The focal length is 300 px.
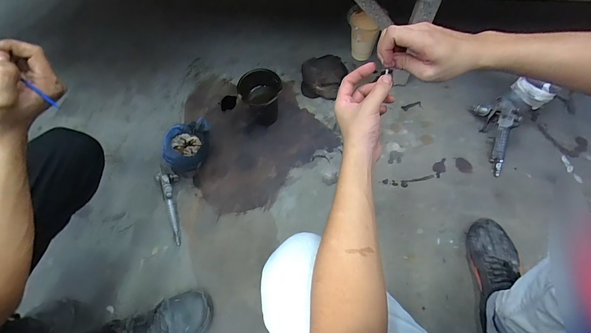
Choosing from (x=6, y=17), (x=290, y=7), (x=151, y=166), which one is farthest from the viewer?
(x=6, y=17)

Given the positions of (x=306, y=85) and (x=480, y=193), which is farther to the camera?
(x=306, y=85)

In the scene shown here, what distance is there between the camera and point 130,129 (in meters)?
0.91

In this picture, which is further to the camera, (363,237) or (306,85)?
(306,85)

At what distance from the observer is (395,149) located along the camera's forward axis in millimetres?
811

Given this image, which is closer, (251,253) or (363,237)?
(363,237)

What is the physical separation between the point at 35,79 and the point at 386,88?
45.4 centimetres

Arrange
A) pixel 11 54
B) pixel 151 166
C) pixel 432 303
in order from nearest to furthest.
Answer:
pixel 11 54
pixel 432 303
pixel 151 166

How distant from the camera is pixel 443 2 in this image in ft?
2.09

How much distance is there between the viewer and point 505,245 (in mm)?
662

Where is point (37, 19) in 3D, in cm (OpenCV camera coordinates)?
(-112.6, -64.2, 129.6)

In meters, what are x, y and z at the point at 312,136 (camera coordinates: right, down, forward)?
(0.049, -0.086, 0.858)

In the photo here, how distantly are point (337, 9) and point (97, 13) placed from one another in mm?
706

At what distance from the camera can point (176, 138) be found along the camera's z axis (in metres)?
0.71

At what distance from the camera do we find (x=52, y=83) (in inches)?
14.61

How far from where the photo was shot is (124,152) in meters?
0.87

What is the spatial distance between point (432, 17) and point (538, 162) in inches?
18.61

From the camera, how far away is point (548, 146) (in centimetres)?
79.6

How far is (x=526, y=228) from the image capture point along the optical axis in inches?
27.66

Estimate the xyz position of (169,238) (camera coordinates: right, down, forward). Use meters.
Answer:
(-0.317, 0.182, 0.746)

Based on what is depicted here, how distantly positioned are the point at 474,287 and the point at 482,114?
448 millimetres

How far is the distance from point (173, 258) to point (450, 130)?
0.80 meters

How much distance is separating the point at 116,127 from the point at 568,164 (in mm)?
1276
